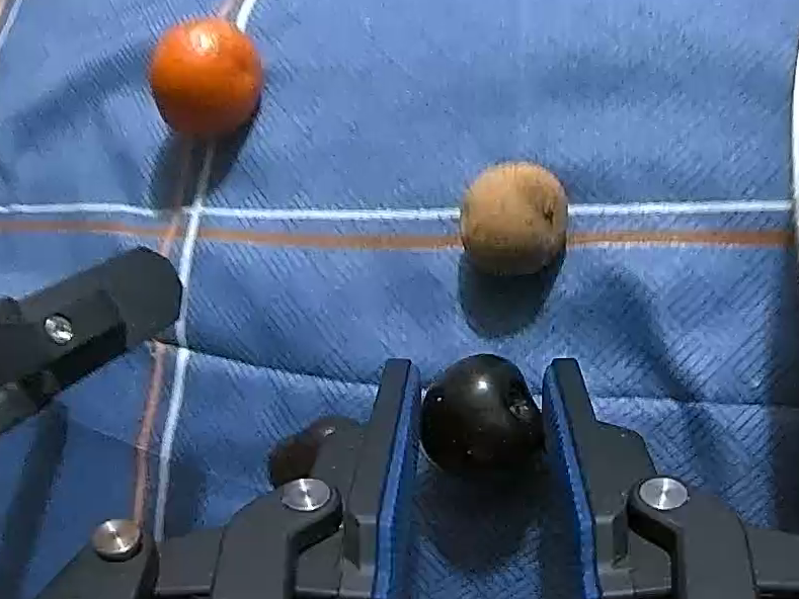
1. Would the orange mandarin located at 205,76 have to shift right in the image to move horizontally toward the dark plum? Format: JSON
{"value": "yes"}
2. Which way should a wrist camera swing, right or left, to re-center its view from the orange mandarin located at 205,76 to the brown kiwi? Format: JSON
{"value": "right"}
